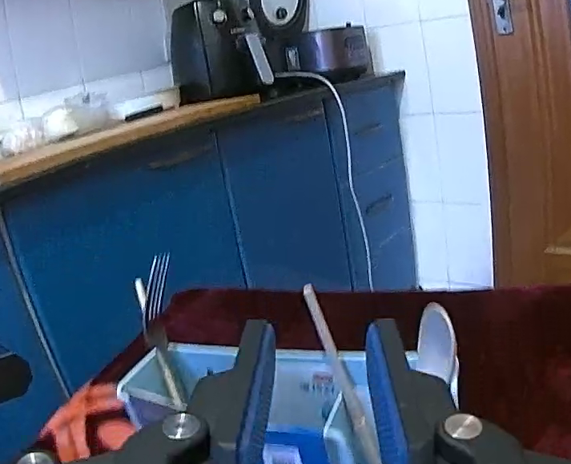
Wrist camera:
For the spot at (195, 108) and the spot at (507, 38), which is farther from the camera?

the spot at (507, 38)

How far off is the spot at (556, 30) from whoever took this picture in cm?

110.4cm

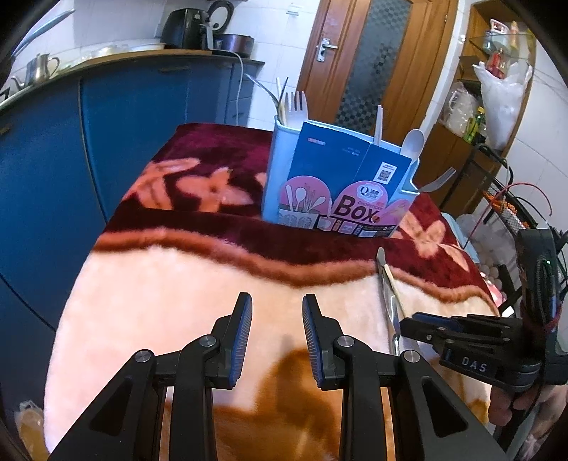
For the spot at (427, 110) and the spot at (330, 322), which is farther from the camera?

the spot at (427, 110)

How far off is the spot at (459, 324) from whoever took this picture in cm?

14.0cm

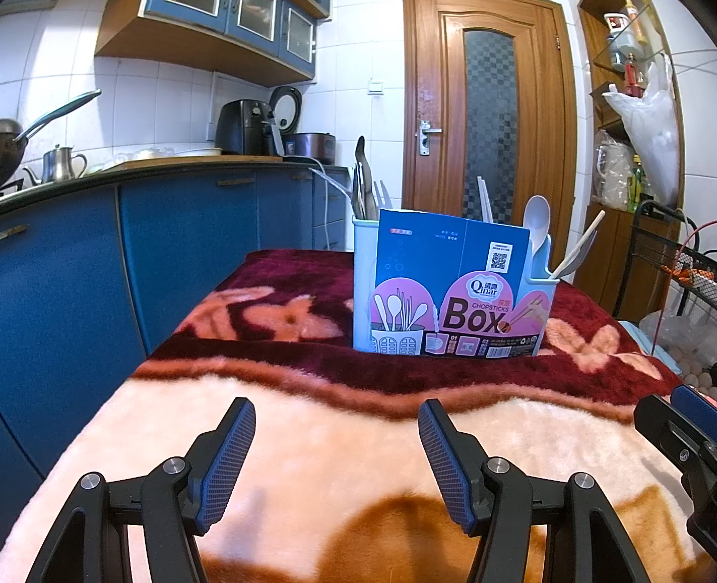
For the spot at (113, 484) and the spot at (516, 245), which is farther from the camera?

the spot at (516, 245)

How far off is the spot at (493, 89) from whoever took this picture in cm?

116.2cm

